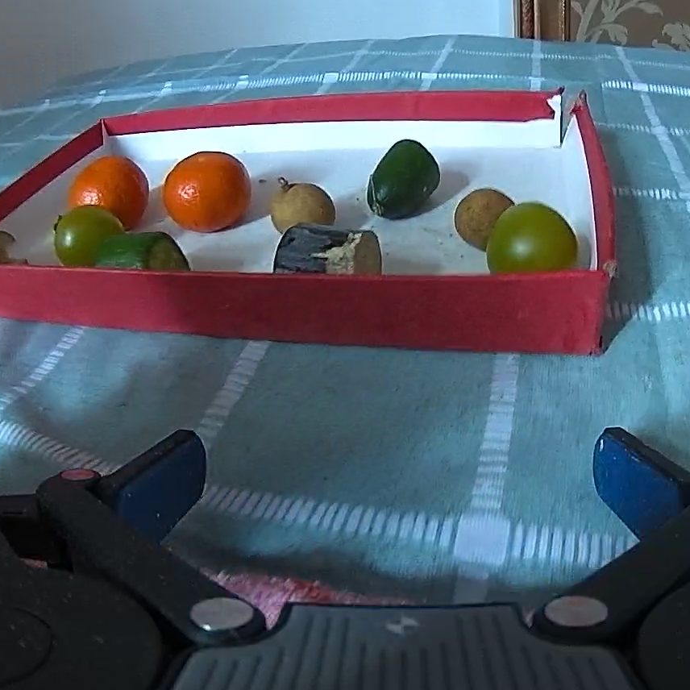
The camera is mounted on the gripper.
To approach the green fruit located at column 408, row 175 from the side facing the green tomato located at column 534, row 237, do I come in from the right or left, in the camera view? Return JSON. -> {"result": "right"}
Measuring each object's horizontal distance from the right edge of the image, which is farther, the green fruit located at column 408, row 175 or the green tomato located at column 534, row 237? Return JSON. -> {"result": "the green fruit"}
